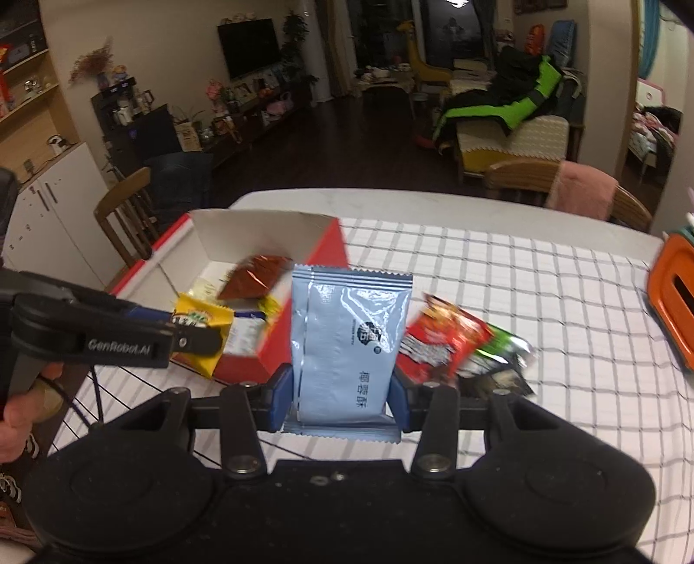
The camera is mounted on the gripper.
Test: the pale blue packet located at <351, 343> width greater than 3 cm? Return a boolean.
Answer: True
